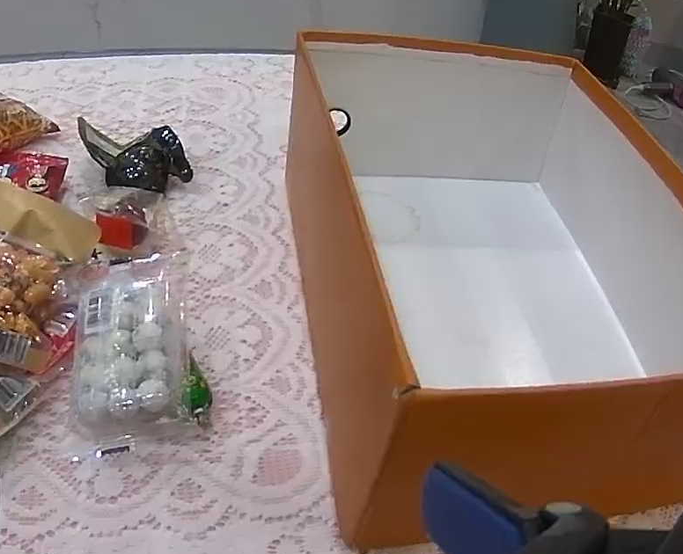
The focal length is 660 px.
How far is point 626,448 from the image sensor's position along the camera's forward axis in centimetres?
25.3

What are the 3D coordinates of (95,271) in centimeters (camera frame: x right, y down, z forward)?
(-14.3, -0.4, 36.7)

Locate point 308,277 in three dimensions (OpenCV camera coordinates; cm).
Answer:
(-1.9, 0.0, 37.3)

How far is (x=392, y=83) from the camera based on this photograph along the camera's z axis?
17.41 inches

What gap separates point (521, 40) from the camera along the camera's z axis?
4.901 ft

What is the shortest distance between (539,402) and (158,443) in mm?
181

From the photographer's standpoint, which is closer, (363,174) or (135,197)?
(135,197)

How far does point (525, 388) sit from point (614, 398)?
0.135 feet

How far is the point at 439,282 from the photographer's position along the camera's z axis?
1.375ft

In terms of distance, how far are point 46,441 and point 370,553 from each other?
0.540 ft

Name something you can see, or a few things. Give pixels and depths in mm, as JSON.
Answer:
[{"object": "box", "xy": [531, 426], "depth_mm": 225}]

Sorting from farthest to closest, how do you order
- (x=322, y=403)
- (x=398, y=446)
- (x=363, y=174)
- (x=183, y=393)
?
(x=363, y=174)
(x=322, y=403)
(x=183, y=393)
(x=398, y=446)

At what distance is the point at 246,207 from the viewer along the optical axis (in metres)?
0.448

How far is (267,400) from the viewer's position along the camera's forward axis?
1.088ft

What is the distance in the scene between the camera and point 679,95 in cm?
182.2

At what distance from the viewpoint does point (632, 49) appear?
1819 millimetres

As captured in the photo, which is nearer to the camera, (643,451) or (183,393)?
(643,451)

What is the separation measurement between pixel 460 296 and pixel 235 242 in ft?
0.484
